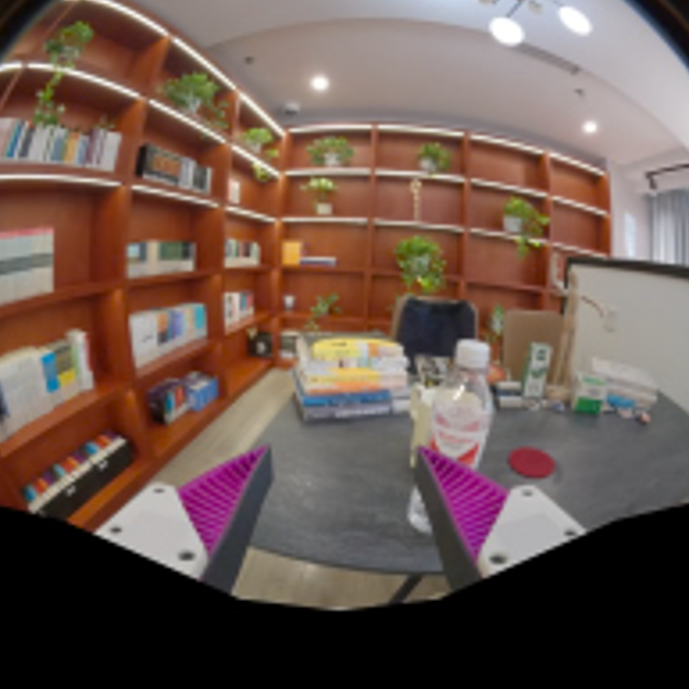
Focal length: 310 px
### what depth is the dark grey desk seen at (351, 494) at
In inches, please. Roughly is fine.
I'd estimate 14 in.

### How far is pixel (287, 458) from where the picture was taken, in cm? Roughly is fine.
43 cm.

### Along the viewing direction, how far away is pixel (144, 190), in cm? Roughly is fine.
About 108 cm.

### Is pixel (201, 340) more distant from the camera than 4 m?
nope

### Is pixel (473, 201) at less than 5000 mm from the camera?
yep

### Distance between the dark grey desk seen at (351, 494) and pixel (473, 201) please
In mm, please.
approx 2629 mm

